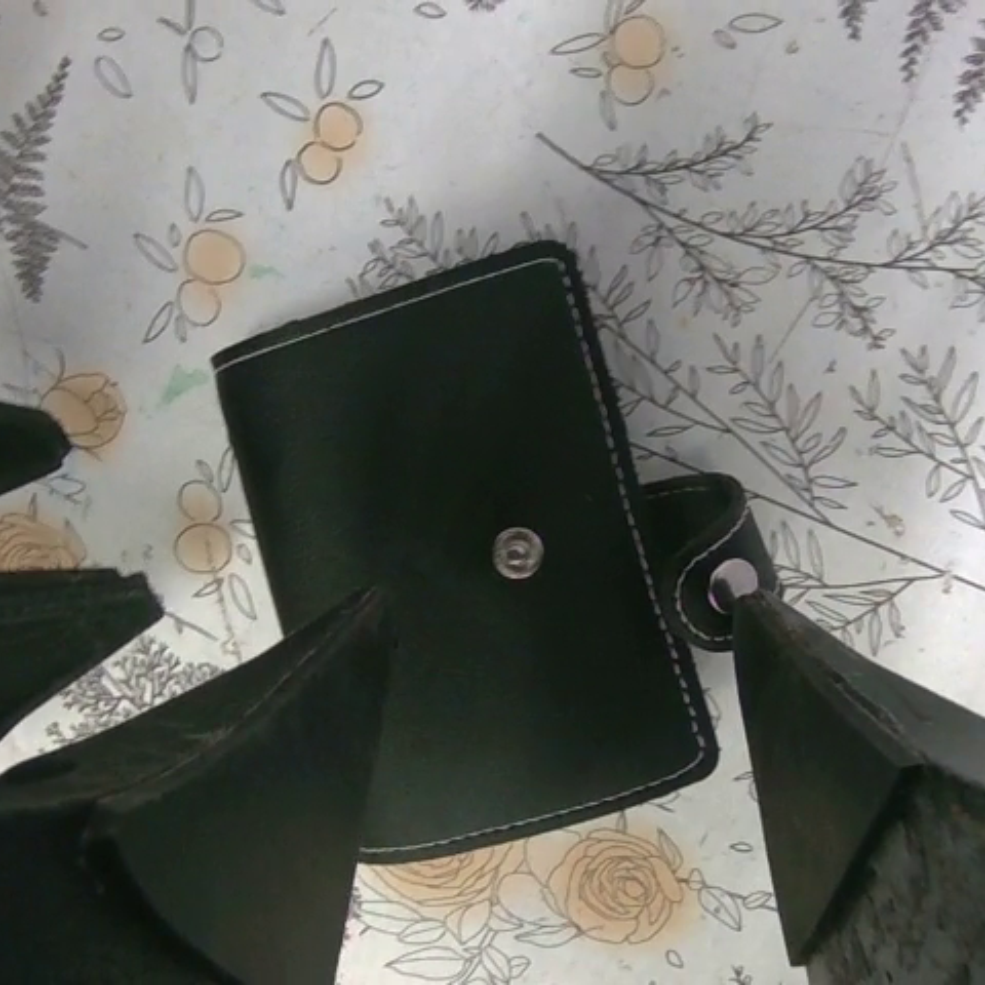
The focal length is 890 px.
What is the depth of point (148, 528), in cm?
18.9
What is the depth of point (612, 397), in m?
0.163
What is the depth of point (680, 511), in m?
0.168
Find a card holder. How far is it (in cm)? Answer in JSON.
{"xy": [421, 409], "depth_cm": 16.6}
